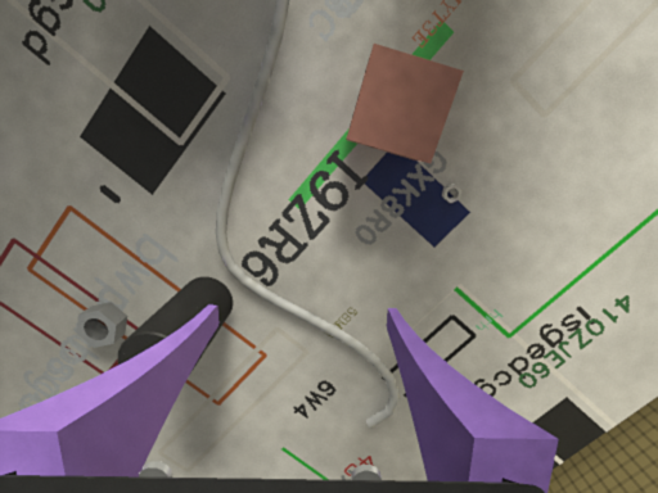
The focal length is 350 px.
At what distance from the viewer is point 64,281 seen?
243 millimetres

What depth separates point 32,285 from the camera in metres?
0.24

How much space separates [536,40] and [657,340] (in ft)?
0.70

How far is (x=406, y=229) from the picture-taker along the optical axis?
224 mm

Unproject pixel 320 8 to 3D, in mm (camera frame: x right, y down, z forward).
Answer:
(-5, -130, 192)

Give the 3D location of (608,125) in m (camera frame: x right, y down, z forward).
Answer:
(0.161, -0.070, 0.203)

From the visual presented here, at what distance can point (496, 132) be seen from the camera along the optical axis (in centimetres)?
20.6

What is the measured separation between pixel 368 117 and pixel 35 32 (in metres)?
0.20

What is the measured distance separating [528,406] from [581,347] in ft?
0.19

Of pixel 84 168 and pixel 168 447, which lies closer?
pixel 84 168

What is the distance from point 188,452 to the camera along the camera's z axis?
0.28m

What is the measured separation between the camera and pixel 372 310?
0.24 m

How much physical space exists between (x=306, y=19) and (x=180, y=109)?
0.291 ft

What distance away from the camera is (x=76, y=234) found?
0.23 meters

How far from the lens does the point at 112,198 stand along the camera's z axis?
0.740 feet

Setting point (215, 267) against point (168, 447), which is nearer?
point (215, 267)

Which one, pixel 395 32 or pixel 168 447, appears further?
pixel 168 447
